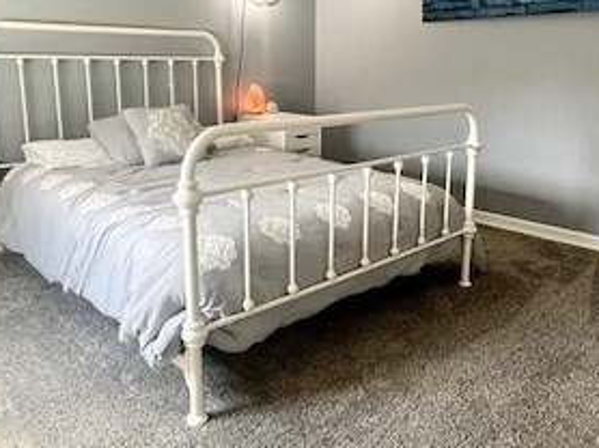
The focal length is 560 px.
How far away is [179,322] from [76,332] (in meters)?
0.79

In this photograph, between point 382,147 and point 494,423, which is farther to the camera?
point 382,147

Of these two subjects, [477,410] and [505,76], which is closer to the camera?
[477,410]

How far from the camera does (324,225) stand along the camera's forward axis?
1987 mm

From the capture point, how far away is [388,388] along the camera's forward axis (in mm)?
1857

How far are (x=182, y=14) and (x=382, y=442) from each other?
9.42ft

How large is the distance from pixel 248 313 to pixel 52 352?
830 millimetres

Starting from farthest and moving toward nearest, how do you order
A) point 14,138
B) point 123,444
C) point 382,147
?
point 382,147
point 14,138
point 123,444

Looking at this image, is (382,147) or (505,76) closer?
(505,76)

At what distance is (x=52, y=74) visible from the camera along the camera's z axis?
3024 mm

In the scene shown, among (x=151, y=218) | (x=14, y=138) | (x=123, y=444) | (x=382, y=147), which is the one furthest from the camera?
(x=382, y=147)

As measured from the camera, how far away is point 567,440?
5.29ft

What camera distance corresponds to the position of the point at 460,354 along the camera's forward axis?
205cm

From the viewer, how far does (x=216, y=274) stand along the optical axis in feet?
5.54

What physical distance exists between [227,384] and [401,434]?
0.58m

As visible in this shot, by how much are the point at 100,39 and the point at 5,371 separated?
6.52 ft

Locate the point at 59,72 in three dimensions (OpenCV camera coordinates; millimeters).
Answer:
(-1329, -856, 3061)

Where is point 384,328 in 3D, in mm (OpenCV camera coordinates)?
(341, 401, 2231)

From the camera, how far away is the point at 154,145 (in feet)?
9.37

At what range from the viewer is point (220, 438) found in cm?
164

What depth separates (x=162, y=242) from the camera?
5.78ft

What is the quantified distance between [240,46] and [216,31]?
22 centimetres

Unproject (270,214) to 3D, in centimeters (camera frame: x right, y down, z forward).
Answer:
(-10, -4, 195)
